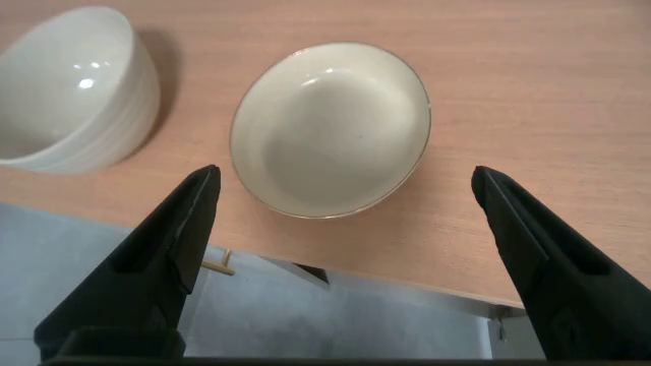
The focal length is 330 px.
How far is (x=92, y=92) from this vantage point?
0.344 metres

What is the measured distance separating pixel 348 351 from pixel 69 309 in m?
0.939

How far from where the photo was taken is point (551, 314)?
80 millimetres

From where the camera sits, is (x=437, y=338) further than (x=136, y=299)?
Yes

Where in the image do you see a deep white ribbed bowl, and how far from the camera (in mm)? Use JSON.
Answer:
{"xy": [74, 90], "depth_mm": 340}

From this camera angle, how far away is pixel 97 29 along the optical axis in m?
0.320

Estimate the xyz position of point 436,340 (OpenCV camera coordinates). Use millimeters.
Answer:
(297, 410, 853)

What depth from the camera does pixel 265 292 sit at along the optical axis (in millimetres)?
992

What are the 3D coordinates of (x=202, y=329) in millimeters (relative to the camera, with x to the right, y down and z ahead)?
(-364, 451, 1008)

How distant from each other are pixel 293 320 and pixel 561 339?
0.957 metres

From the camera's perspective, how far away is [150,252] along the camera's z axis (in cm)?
8.6

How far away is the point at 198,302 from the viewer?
103.3cm

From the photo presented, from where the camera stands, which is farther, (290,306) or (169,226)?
(290,306)

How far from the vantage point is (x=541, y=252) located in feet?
0.269

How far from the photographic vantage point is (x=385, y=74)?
0.858 feet

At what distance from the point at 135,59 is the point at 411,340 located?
0.879m

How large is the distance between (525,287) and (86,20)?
0.407m

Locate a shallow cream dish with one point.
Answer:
(330, 128)
